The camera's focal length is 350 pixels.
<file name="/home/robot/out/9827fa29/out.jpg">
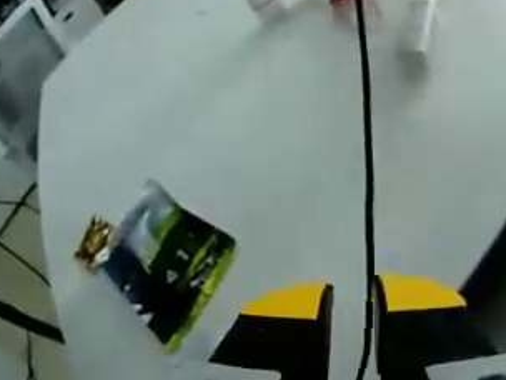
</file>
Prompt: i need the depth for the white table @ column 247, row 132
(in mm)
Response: Approx. 352 millimetres.

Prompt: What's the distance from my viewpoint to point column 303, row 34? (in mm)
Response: Approx. 394 millimetres.

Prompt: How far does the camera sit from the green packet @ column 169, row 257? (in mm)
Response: Approx. 321 millimetres.

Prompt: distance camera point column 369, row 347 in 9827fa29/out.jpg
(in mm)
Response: Approx. 202 millimetres.

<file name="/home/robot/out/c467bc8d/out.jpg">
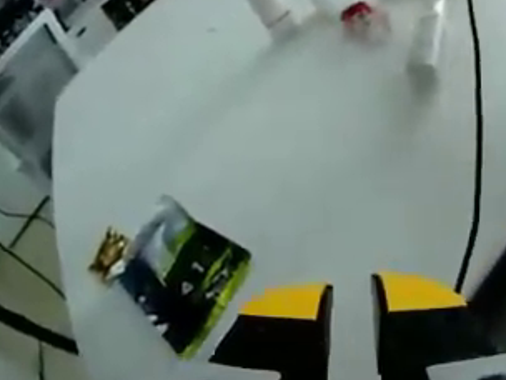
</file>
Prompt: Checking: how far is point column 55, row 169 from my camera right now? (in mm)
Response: Approx. 660 millimetres.

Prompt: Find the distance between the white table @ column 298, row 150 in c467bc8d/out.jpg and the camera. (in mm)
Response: Approx. 330 millimetres.

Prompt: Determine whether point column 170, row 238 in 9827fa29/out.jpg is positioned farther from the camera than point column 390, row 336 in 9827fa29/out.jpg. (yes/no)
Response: Yes.

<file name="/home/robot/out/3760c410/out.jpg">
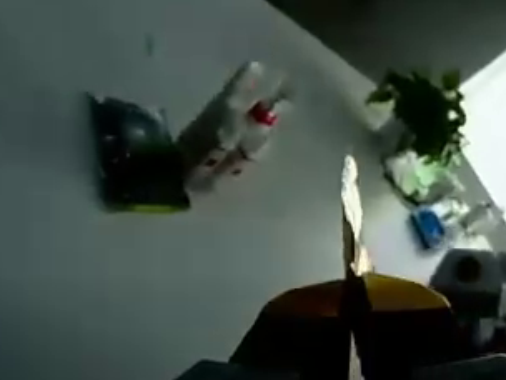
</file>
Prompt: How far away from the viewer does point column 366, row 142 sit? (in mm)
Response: Approx. 1099 millimetres.

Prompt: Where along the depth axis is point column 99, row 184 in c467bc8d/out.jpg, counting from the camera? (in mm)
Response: Approx. 513 millimetres.

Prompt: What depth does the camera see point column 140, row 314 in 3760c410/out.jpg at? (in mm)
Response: Approx. 326 millimetres.

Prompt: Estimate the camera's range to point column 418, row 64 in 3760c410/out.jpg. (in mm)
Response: Approx. 2509 millimetres.

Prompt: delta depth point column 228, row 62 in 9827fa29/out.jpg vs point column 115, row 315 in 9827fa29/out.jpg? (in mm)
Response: Approx. 113 millimetres.

